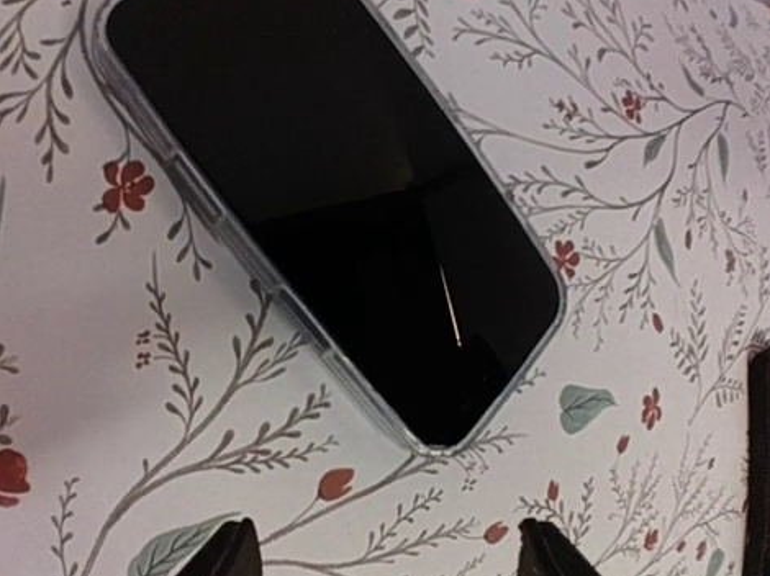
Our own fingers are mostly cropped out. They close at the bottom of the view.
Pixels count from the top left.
The grey-rimmed case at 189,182 is located 3.7 inches from the end effector's fingertips.
Lining up the fingers on the dark phone at 254,51 means moving them 1.3 inches to the left and 3.1 inches up.
Moving straight along its axis, the tool tip reaches the level of the dark phone at 254,51 after 3.1 inches.
